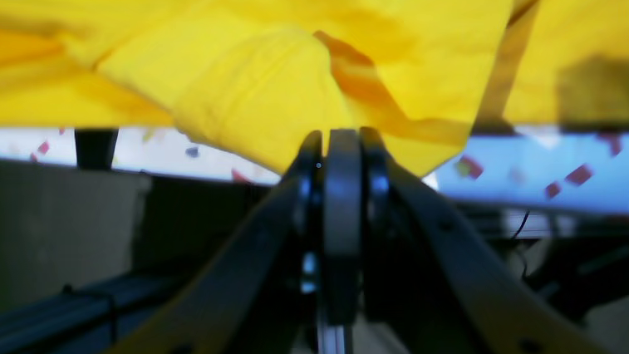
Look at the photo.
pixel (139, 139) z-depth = 27.1 centimetres
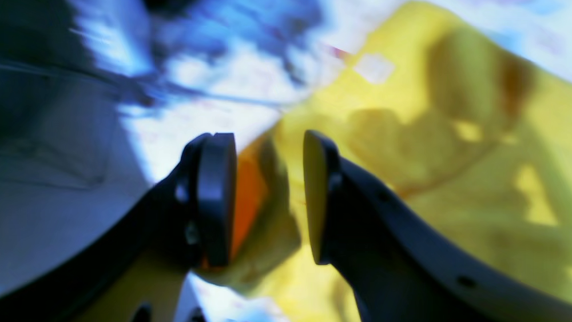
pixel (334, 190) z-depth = 8.6 centimetres
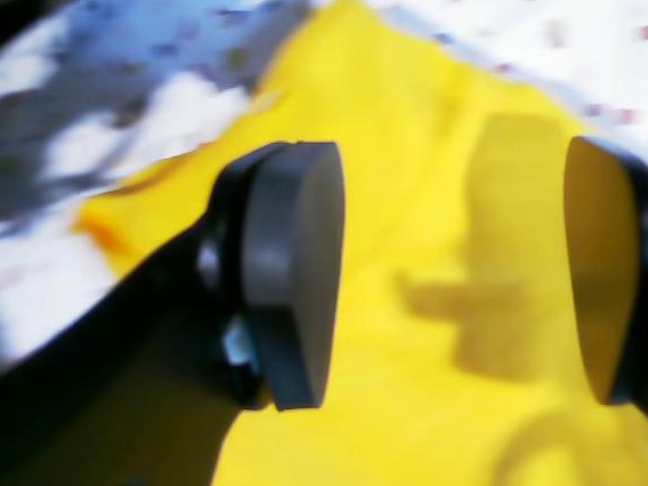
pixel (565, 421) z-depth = 23.4 centimetres
